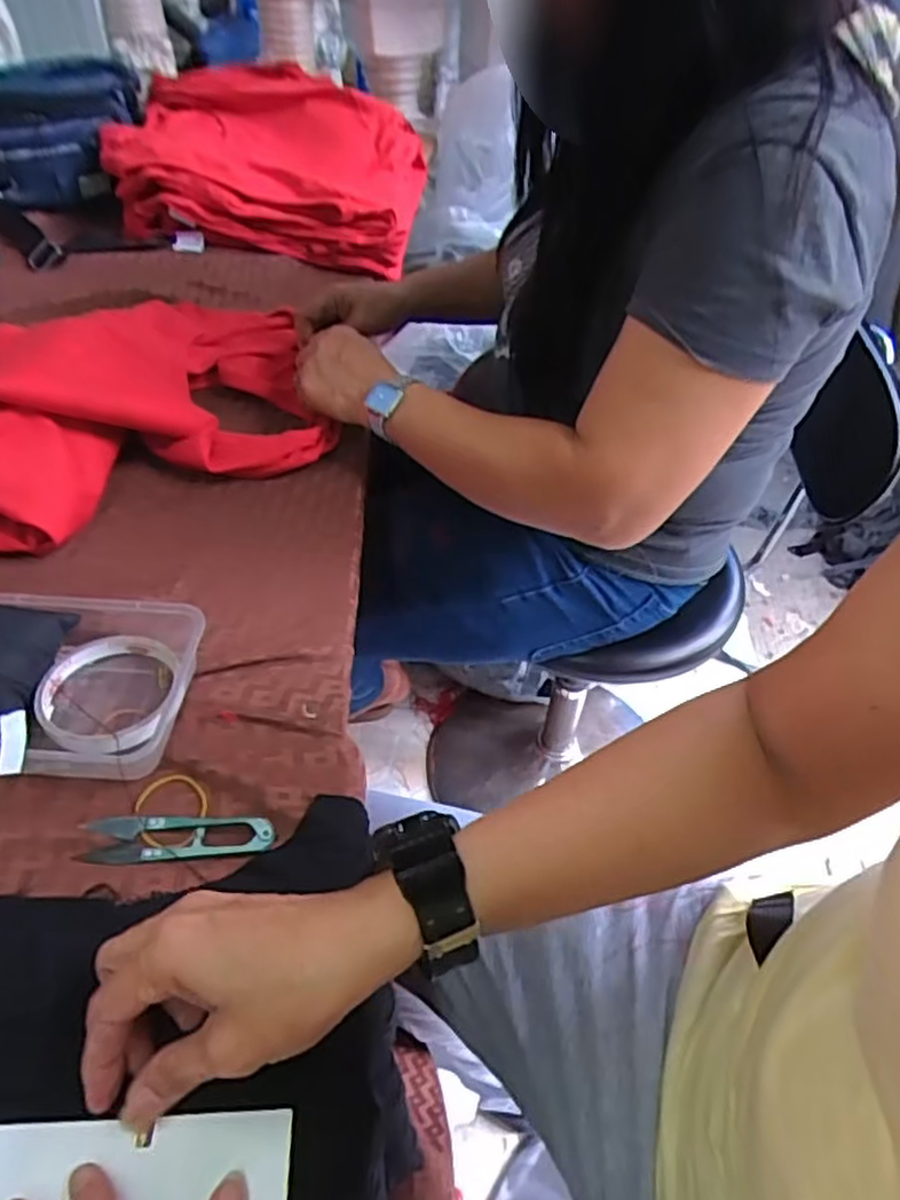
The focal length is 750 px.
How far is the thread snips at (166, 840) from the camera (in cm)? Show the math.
Edges: (88, 831), (276, 831)
Actual size: about 10.2 cm
Size in the image = 276 - 88 = 188 px
Distance = focal length * actual size / size in the image = 750 * 10.2 / 188 = 40.7 cm
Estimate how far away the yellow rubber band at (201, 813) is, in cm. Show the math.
Edges: (140, 837), (207, 792)
Actual size: about 4.5 cm
Size in the image = sqrt((207 - 140)^2 + (837 - 792)^2) = 81 px
Distance = focal length * actual size / size in the image = 750 * 4.5 / 81 = 41.7 cm
